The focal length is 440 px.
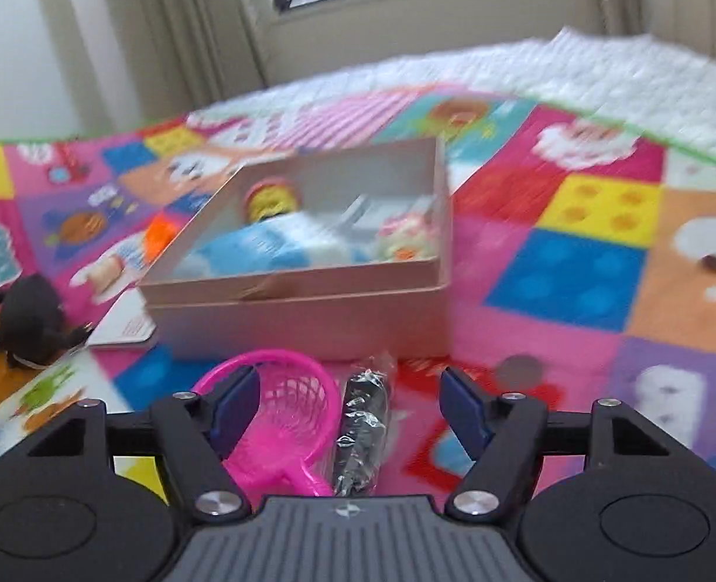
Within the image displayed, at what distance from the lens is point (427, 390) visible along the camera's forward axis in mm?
228

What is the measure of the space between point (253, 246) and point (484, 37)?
2.094 m

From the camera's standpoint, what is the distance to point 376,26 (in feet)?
6.111

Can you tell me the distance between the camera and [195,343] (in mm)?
282

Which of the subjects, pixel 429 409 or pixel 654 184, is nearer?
pixel 429 409

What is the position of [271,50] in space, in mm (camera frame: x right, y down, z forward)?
(-436, -1220, 1946)

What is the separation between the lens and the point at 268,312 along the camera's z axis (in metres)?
0.249

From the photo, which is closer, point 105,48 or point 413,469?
point 413,469

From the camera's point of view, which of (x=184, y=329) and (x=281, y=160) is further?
(x=281, y=160)

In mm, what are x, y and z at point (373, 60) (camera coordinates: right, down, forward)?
(80, -1150, 1963)

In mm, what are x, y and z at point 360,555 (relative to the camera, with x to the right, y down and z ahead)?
(1, 34, 49)

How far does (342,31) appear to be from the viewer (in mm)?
1886

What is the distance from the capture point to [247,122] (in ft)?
2.708

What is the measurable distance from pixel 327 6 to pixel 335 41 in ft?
0.628

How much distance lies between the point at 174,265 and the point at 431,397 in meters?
0.203

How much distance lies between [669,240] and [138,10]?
2.344 meters

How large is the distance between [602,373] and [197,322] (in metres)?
0.242

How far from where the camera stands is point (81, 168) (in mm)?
642

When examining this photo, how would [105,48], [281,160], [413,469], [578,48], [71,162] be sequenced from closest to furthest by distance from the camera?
1. [413,469]
2. [281,160]
3. [71,162]
4. [578,48]
5. [105,48]

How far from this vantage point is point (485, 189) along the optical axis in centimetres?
39.5

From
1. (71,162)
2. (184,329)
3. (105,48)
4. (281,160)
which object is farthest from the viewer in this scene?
(105,48)

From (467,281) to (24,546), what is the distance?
0.941ft

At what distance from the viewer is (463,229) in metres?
0.349
